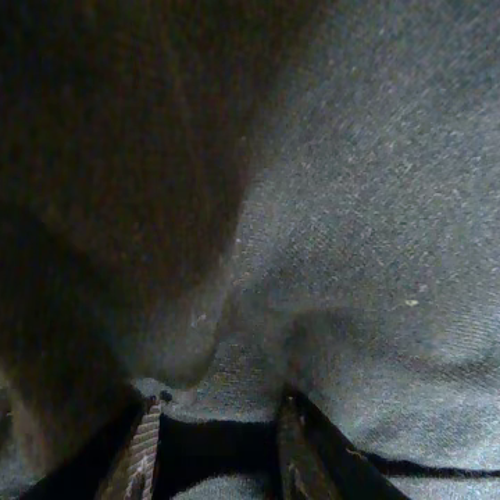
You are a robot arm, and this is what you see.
The sideways correction needed to align the end effector with the dark fabric at (242, 199) is 4 mm to the right.
From the viewpoint of this photo, the dark fabric at (242, 199) is 72 mm away.
